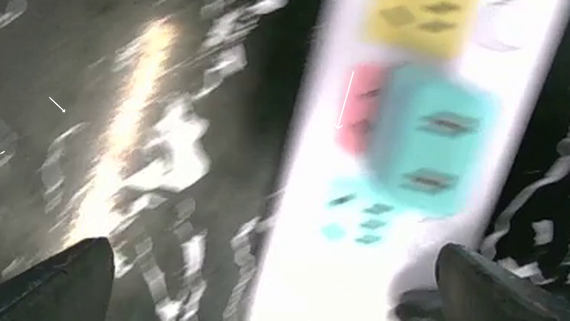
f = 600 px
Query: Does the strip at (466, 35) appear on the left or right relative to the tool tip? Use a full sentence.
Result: The strip at (466, 35) lies to the gripper's right.
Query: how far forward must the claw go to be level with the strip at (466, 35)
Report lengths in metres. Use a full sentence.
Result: The fingertips would come level with the strip at (466, 35) after a forward move of 0.093 meters.
